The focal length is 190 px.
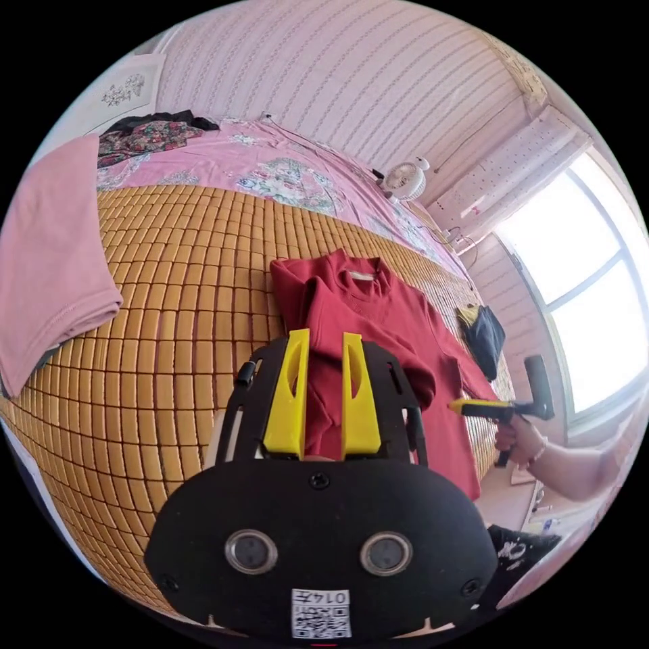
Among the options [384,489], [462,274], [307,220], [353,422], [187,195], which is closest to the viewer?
[384,489]

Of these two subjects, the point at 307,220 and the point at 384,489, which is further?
the point at 307,220

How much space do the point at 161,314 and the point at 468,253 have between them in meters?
2.325

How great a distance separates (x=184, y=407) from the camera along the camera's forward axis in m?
0.177

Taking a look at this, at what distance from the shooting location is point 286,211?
0.421m

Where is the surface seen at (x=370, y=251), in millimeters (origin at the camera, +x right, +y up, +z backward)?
(126, 233, -513)

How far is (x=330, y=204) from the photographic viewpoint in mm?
546

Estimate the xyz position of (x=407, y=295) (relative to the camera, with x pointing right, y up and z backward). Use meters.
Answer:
(0.224, 0.101, -0.496)

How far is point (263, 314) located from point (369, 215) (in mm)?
625

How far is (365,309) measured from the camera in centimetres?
39.2

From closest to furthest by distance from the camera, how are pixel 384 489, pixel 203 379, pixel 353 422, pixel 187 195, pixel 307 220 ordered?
pixel 384 489 → pixel 353 422 → pixel 203 379 → pixel 187 195 → pixel 307 220

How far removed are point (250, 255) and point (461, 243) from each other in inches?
77.92

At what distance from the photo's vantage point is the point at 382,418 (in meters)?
0.070

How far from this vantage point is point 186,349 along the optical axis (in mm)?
204

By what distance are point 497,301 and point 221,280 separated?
6.840 ft

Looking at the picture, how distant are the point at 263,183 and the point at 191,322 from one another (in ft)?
1.547

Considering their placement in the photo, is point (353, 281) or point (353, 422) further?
point (353, 281)

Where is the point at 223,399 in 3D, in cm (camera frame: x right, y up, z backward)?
(-12.5, -8.2, -20.4)

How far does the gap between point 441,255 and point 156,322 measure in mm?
1225

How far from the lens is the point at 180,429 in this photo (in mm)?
165

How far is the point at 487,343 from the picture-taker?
1.956 ft

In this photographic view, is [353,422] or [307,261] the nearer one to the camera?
[353,422]

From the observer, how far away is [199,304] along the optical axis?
0.766 feet
